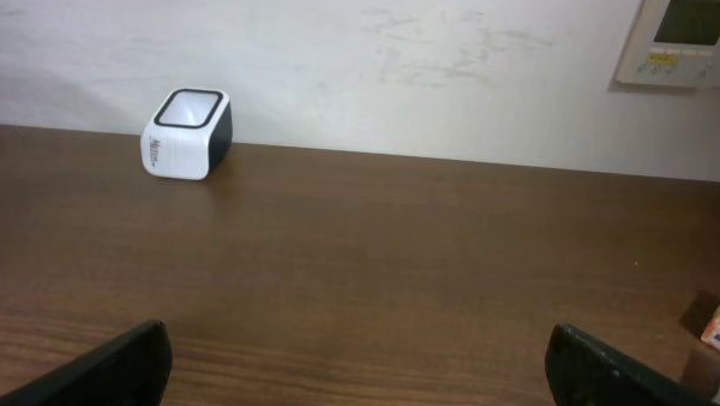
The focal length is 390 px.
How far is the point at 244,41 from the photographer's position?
0.558 m

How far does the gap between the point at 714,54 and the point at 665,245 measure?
298 millimetres

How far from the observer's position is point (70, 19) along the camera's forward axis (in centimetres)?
55.5

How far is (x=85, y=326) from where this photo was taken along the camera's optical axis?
298 mm

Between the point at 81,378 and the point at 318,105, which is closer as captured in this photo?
the point at 81,378

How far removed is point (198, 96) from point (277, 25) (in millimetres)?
150

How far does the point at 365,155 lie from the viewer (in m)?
0.622

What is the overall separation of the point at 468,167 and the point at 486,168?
0.093 feet

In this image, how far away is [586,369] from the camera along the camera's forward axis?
7.9 centimetres

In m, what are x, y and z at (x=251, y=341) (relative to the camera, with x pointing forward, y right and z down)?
(0.296, -0.083, 0.106)

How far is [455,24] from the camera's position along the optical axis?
0.535 metres

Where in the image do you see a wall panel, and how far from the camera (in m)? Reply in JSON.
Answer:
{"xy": [684, 33], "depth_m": 0.523}

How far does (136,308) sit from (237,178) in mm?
239

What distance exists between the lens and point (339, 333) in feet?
1.013

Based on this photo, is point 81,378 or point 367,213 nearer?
point 81,378

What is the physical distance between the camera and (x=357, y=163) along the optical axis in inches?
23.31

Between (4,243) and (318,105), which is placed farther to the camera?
(318,105)

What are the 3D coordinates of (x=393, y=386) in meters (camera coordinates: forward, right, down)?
(0.272, 0.023, 0.128)
